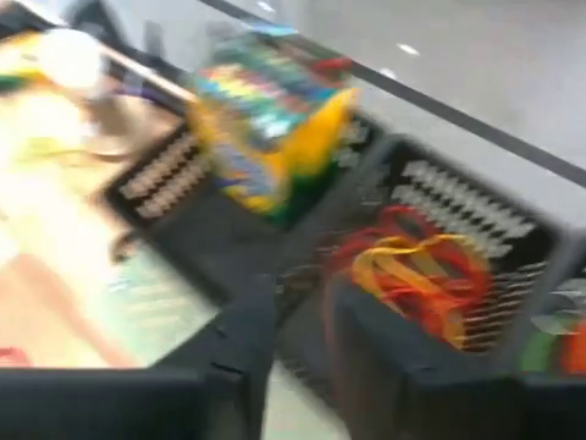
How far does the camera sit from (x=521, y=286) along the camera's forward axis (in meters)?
0.215

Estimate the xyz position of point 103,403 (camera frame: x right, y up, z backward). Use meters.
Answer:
(-0.016, -0.016, -0.033)

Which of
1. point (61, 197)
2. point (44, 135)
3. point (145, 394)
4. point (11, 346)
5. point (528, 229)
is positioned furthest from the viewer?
point (44, 135)

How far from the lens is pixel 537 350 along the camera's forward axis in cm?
23.0

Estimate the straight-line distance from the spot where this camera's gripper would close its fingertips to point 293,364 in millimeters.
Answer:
141

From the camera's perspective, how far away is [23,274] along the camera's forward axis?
0.428 metres

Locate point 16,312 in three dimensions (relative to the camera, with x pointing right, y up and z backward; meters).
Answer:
(-0.301, -0.100, -0.408)

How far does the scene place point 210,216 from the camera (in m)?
0.285

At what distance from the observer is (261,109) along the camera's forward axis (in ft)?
0.647

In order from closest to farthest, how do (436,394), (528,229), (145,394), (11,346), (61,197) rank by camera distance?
(145,394) → (436,394) → (528,229) → (11,346) → (61,197)

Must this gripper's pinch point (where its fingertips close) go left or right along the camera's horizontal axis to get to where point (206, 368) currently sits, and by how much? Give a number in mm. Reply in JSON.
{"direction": "left", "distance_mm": 17}

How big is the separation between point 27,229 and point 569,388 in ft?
1.776

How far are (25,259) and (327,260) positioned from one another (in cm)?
37.7

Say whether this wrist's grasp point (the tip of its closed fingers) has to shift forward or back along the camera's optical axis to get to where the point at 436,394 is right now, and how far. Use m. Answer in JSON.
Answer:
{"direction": "back", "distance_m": 0.054}

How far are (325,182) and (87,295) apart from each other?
0.302m

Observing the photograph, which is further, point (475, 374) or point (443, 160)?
point (443, 160)

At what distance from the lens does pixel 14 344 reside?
39.3 centimetres

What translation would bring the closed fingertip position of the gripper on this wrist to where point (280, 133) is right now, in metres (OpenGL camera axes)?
(-0.011, 0.061, -0.083)

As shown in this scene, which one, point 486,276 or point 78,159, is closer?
point 486,276

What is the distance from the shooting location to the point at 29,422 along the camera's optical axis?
0.033 meters

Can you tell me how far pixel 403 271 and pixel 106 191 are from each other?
0.624ft

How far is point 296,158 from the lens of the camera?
22.0 cm

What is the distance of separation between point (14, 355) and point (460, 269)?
430 mm

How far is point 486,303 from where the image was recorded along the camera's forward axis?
0.239 metres

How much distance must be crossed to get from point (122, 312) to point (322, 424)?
23.0cm

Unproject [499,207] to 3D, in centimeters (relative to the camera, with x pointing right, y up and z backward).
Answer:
(11.9, 0.7, -23.3)

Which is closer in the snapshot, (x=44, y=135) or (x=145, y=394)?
(x=145, y=394)
